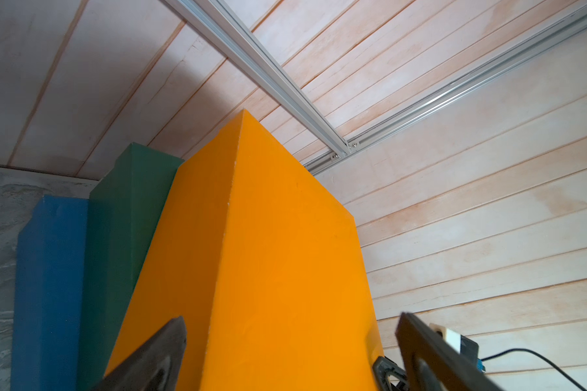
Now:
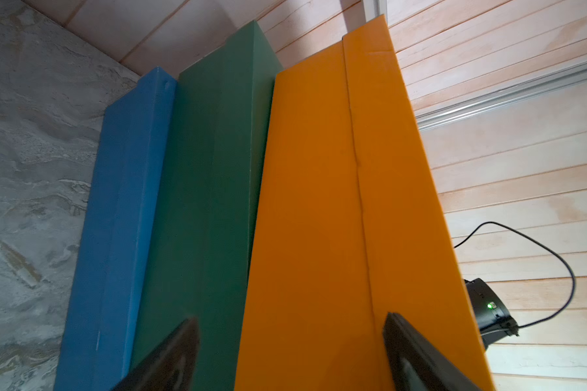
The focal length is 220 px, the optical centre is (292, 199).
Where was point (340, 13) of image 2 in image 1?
[225, 61]
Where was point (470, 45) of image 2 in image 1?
[394, 51]
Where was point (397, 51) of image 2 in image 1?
[313, 77]
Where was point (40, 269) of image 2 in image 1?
out of view
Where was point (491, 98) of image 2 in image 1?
[445, 92]
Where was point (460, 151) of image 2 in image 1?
[425, 155]
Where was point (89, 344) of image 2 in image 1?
out of view
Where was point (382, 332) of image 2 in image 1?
on the gripper
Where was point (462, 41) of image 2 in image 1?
[383, 49]
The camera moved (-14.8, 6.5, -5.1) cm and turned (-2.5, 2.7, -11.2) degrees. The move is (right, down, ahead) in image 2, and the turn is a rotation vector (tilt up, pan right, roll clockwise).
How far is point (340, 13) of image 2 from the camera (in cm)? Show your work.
Same point in image 1: (225, 61)
Lens distortion: small, but non-square pixels can throw off triangulation
Depth ≈ 35.4 cm
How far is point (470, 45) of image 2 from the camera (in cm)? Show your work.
Same point in image 1: (394, 51)
Lens distortion: small, but non-square pixels can throw off triangulation
Depth ≈ 44.4 cm
